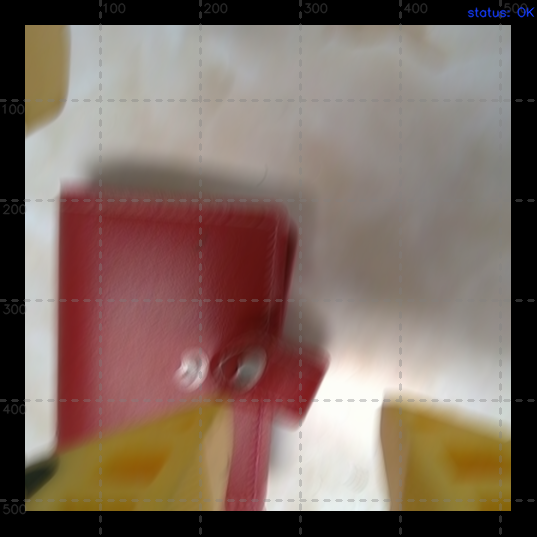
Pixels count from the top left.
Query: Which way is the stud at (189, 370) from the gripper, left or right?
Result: Should be left.
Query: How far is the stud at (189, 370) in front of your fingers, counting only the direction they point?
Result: It's 3.3 cm.
